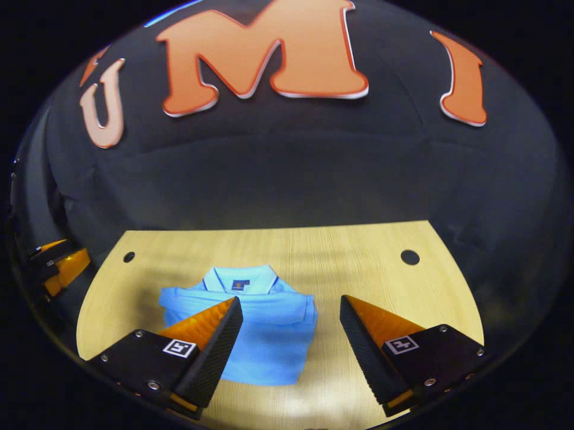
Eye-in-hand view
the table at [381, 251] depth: 0.450 metres
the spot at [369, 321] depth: 0.093 metres
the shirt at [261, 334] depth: 0.282 metres
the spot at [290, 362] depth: 0.231 metres
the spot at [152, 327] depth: 0.276 metres
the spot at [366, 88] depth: 0.230 metres
